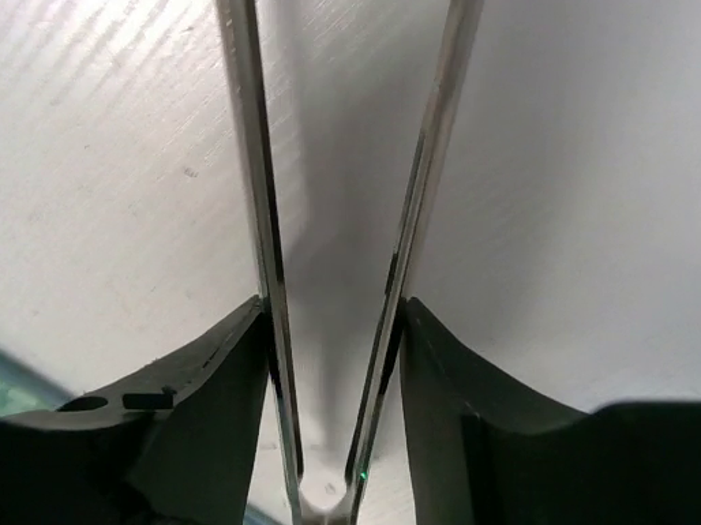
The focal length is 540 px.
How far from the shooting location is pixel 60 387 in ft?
0.604

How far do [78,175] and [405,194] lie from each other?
0.289 ft

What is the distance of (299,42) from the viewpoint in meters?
0.124

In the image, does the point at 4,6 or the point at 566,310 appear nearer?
the point at 4,6

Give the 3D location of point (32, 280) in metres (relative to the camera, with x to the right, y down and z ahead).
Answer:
(-0.096, 0.005, 0.160)

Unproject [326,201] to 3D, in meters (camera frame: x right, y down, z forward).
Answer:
(-0.006, -0.017, 0.146)

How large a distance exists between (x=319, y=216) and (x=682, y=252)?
10.8 centimetres

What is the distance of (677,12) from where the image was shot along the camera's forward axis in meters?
0.120

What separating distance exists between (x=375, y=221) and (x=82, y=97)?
8.1 cm

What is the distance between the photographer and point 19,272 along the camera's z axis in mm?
159

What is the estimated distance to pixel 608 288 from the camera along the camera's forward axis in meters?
0.163

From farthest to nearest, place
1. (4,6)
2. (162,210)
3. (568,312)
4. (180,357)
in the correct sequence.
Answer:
(568,312) → (162,210) → (4,6) → (180,357)

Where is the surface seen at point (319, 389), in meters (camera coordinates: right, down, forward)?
(-0.011, 0.044, 0.187)

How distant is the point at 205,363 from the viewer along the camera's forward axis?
0.316ft

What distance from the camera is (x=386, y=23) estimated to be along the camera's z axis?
0.122m

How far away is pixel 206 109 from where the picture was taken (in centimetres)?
13.3

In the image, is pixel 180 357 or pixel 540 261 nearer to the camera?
pixel 180 357

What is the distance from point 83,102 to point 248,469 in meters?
0.097

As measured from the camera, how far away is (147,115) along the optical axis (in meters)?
0.134

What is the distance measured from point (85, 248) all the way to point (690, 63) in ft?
0.551

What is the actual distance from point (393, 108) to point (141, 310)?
99mm

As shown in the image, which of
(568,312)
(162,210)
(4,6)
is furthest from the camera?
(568,312)

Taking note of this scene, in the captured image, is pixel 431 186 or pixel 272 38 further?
pixel 431 186
